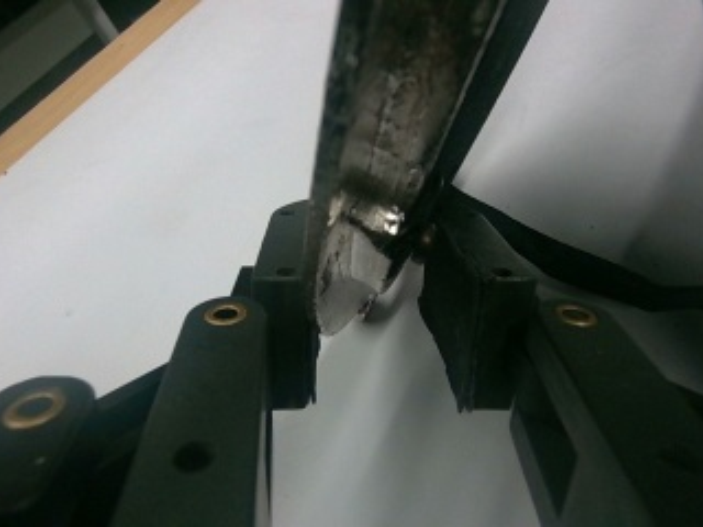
Which is further into the scene, pixel (31, 86) or pixel (258, 284)? Use a full sentence.
Ranking pixel (31, 86) and pixel (258, 284) by depth, the farther comes out as pixel (31, 86).
From pixel (545, 361), how far is pixel (275, 25)? Roughly is fine. Use a full sentence.
Between pixel (545, 361) and pixel (275, 25), the distance is 28 cm.
Pixel (238, 326) is how far from the camera? Roughly is fine. Use a full sentence.
The range from the camera to pixel (238, 326) is 7 cm.
Tell me the distance between the camera and pixel (532, 308). Roughly is fine. Use a full sentence.
Pixel (532, 308) has a depth from the camera of 8 cm.
Which one is farther, camera-wise: pixel (545, 361) or pixel (91, 268)? Use a full sentence.
Of pixel (545, 361) and pixel (91, 268), the camera is farther from pixel (91, 268).
Now find how far pixel (532, 308) is from pixel (31, 86). Roughly is fine. Use a full sentence.
The distance separating pixel (31, 86) and pixel (532, 308) is roughly 185 cm.
What's the camera depth reading for pixel (275, 25)? Roughly is fine. Use a full sentence.
The distance from the camera to pixel (275, 25) is 29 cm.
